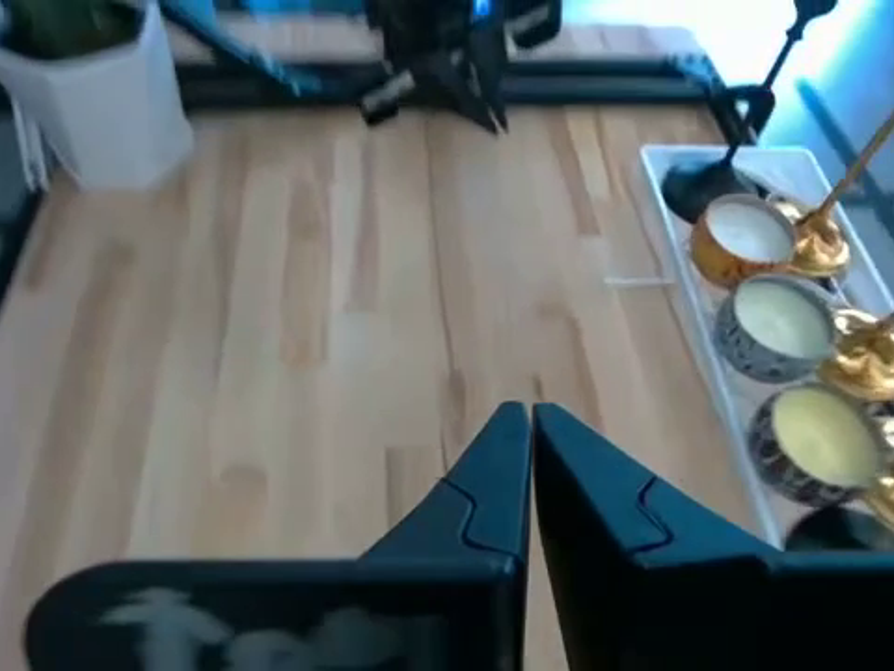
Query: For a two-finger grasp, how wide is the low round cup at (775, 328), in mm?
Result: 65 millimetres
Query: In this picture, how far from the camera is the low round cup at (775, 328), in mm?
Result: 340 millimetres
